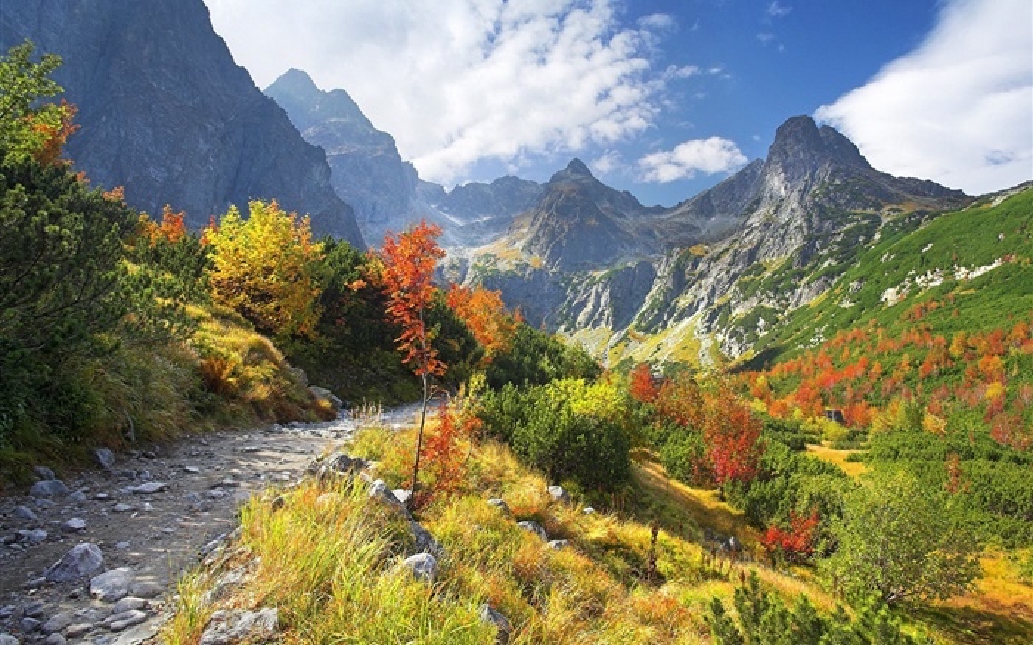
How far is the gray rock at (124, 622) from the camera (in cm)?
354.1
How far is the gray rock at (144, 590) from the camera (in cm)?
404.3
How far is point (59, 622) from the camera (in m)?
3.492
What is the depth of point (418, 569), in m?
4.150
